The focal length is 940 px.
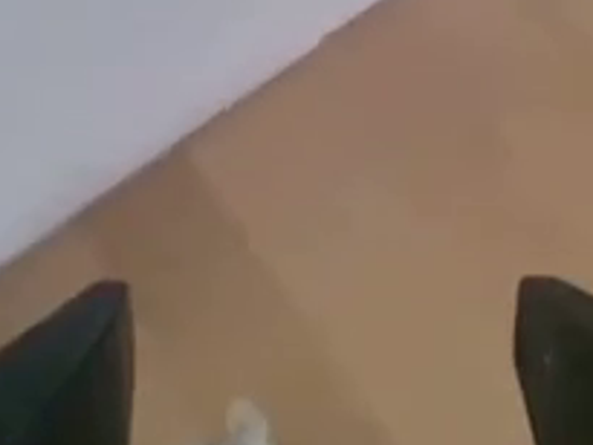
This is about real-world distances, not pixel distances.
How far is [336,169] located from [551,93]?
0.09m

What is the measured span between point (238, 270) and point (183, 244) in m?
0.02

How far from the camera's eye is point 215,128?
0.34 meters

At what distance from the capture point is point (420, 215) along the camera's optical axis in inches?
13.25

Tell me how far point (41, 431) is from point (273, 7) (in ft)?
0.73

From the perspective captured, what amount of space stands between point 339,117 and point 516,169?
0.07 meters

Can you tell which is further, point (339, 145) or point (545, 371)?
point (339, 145)

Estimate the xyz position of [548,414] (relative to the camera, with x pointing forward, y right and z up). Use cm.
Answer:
(9.9, 2.5, -1.9)

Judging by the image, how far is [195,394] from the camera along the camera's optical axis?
0.32 m

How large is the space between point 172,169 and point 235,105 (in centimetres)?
3.4

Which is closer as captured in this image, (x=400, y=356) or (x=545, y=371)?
(x=545, y=371)

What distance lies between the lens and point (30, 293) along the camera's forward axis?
0.32 metres

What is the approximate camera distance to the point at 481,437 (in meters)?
0.32

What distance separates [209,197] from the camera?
33.5cm

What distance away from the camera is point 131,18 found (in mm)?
222

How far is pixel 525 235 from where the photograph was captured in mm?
336

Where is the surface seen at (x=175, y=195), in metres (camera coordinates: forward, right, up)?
(0.335, -0.044, 0.010)

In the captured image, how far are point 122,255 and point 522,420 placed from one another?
14.5 centimetres

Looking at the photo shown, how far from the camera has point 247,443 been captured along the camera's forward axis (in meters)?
0.28

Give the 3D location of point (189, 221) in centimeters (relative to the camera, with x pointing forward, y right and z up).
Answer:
(33.2, -3.9, 0.1)
